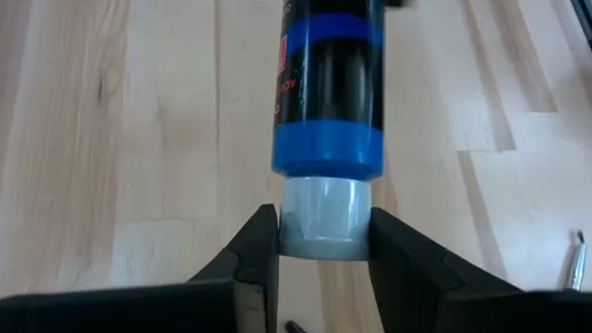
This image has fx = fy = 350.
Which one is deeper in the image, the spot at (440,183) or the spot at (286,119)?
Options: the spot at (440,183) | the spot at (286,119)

the spot at (440,183)

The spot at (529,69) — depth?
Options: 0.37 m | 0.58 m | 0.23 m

0.23 m

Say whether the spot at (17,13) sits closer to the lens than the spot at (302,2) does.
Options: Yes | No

No

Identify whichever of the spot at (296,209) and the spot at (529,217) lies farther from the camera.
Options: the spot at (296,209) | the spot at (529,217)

the spot at (529,217)

